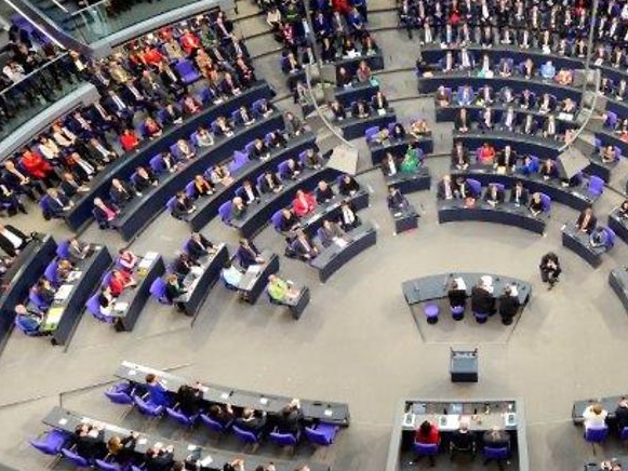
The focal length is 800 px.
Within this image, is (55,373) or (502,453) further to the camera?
(55,373)

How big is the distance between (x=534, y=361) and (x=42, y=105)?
1262cm

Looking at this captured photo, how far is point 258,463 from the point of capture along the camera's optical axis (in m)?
15.4

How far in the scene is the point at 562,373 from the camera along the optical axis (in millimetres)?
16214

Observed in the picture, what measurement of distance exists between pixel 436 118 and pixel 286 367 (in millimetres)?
8955

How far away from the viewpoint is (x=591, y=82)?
71.9 ft

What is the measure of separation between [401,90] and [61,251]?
10241mm

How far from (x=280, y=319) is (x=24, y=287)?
18.5 ft

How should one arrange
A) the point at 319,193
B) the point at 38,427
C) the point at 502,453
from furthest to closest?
the point at 319,193 > the point at 38,427 > the point at 502,453

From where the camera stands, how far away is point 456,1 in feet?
79.6

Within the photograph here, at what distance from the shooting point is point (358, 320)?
59.4 ft

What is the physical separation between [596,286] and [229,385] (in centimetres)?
852

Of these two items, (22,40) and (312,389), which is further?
(22,40)

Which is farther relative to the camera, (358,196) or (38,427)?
(358,196)

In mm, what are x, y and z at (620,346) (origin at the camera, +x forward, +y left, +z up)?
(16440, -6693, -2418)

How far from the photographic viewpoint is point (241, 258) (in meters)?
19.2

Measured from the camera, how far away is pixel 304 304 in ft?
60.4

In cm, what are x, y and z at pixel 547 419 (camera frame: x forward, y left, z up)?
(1545, -472, -374)

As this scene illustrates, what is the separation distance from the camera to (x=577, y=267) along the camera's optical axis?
1837cm

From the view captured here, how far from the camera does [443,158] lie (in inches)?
852

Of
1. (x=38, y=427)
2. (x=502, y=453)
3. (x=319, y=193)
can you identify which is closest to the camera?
(x=502, y=453)

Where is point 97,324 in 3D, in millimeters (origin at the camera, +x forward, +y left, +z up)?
(18904, 4610, -2003)

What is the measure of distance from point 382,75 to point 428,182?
16.0 feet
